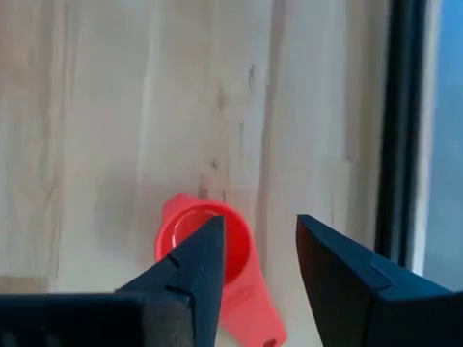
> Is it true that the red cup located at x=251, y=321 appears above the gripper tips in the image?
no
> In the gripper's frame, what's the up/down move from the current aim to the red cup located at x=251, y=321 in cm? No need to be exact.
11 down
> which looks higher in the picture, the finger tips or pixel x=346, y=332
the finger tips
